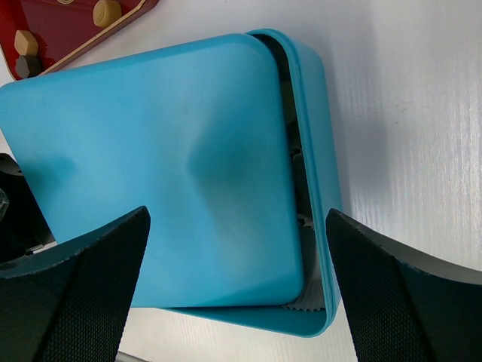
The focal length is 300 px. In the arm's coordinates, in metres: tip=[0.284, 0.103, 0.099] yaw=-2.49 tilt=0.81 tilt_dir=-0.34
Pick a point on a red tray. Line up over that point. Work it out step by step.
Red tray: pixel (64, 30)
Spot straight below the gripper: (257, 204)
Offset right in the image ≈ -0.253 m
Offset up in the image ≈ 0.134 m
Image right, in the arm's axes = (cos(yaw), sin(yaw)) = (cos(-2.49), sin(-2.49)) = (-0.795, -0.606)
Image up, in the arm's axes = (-sin(yaw), cos(yaw)) = (0.606, -0.795)
Move = offset right × image right + offset up × image up = -0.253 × (-0.795, -0.606) + 0.134 × (0.606, -0.795) = (0.282, 0.047) m
Goal = tip + move = (0.284, 0.103) + (0.282, 0.047) = (0.566, 0.150) m
Length of the move = √(0.282² + 0.047²) = 0.286 m
Already lined up (within 0.02 m)? 0.286 ≥ 0.02, so no
